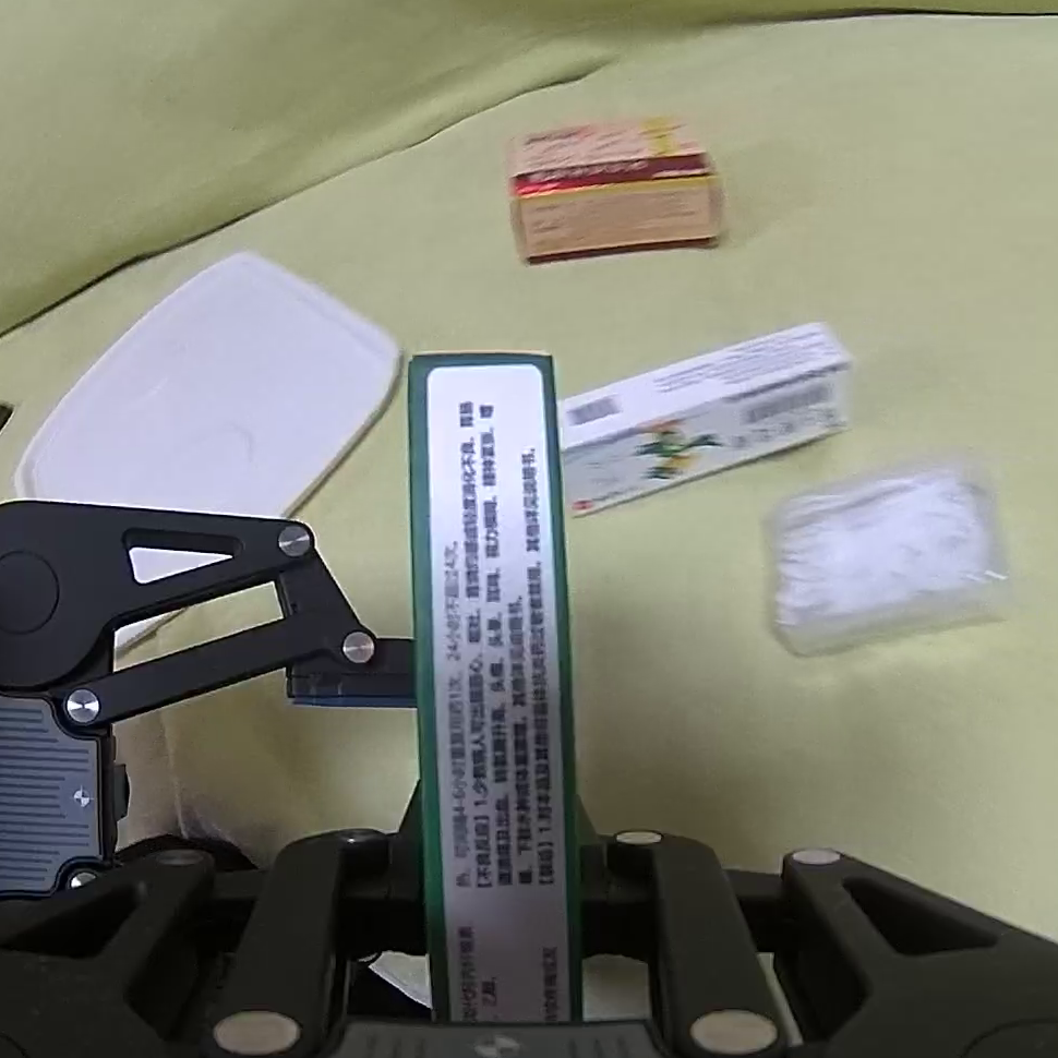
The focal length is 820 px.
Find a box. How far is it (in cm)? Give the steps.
Location: (497, 614)
Opposite edges: (420, 691), (568, 686)
Apparent span = sqrt((568 - 420)^2 + (691 - 686)^2) = 148 px
Actual span ≈ 1.7 cm
Distance from the camera = focal length * actual span / apparent span = 820 * 1.7 / 148 = 9.4 cm
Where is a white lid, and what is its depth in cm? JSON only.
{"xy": [208, 418], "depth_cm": 44.5}
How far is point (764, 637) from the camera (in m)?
0.289
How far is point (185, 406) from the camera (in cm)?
46.2
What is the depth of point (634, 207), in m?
0.387
